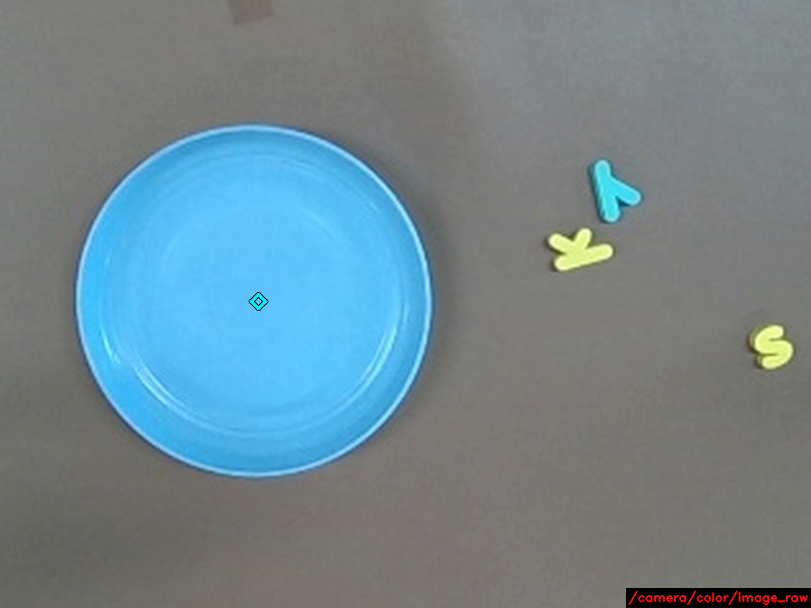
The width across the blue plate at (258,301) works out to 20.0 centimeters.
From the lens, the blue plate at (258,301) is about 57.0 centimeters away.
